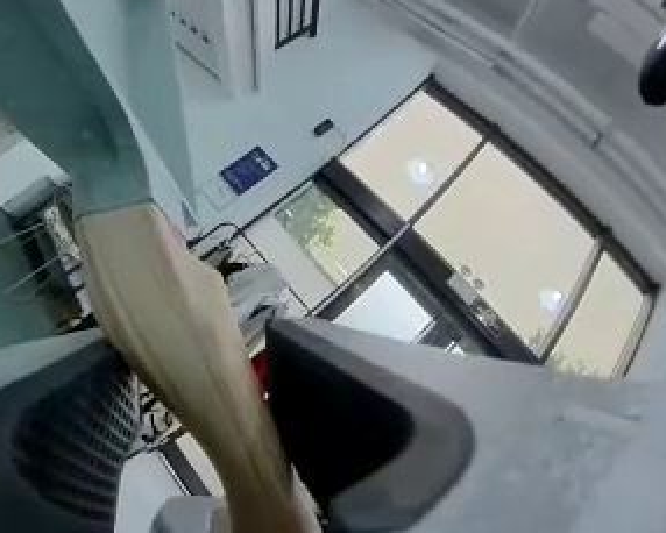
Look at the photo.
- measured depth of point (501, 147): 11.8 ft.
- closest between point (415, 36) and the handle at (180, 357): The handle at (180, 357).
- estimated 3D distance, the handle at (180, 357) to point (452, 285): 10.3 ft.
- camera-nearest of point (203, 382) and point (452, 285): Point (203, 382).
